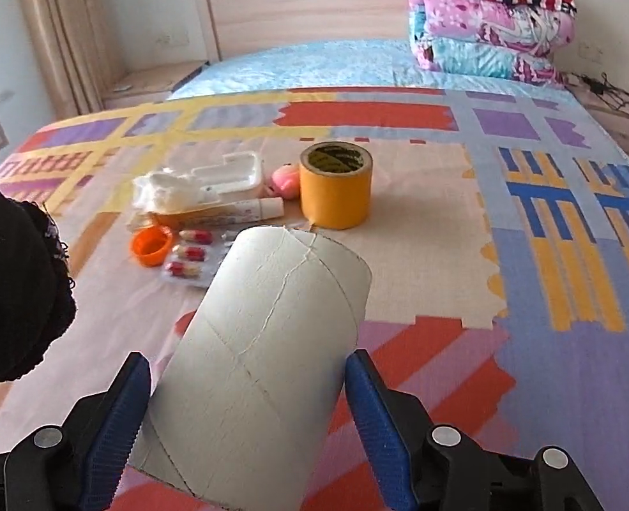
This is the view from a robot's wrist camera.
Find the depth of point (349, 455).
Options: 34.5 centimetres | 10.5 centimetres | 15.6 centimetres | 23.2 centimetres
15.6 centimetres
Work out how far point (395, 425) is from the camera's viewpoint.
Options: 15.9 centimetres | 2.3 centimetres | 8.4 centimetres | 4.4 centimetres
8.4 centimetres
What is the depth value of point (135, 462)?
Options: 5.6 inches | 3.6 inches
3.6 inches
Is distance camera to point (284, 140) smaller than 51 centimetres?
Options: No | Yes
Yes
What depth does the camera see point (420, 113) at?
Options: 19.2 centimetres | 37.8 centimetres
37.8 centimetres
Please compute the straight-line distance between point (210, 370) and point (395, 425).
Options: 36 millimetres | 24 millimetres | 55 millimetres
55 millimetres
